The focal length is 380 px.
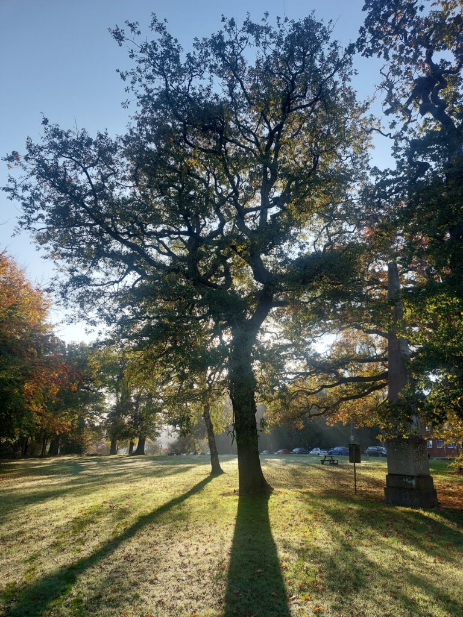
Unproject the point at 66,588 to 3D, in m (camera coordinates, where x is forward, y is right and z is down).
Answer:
(6.42, -2.80, 4.74)

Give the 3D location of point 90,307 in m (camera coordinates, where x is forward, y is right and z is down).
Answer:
(15.09, -5.61, -0.04)

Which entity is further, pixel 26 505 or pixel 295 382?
pixel 295 382

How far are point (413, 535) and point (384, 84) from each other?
13.7 meters

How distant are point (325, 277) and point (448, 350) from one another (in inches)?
205

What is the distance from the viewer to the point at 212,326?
1510 cm

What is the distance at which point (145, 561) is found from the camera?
7.78 metres

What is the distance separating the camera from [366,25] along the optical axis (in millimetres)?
11938

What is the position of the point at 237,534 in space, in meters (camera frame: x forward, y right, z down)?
(9.52, 0.16, 5.68)

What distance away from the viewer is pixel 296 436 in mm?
57688

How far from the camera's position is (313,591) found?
20.6ft

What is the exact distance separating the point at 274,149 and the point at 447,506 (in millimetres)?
14420

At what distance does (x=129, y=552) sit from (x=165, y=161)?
12358 millimetres

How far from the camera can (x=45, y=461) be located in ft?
116

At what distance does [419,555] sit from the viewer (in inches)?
314

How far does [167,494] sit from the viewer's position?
15.5 m

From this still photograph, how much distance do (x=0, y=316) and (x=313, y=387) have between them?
16467 mm

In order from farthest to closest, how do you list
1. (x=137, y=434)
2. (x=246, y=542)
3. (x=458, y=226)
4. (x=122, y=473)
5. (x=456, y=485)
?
(x=137, y=434) → (x=122, y=473) → (x=456, y=485) → (x=458, y=226) → (x=246, y=542)

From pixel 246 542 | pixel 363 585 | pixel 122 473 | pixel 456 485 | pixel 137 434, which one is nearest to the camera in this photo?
pixel 363 585

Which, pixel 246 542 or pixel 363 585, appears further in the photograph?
pixel 246 542

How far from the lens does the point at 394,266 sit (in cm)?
1433

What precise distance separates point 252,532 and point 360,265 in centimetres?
959
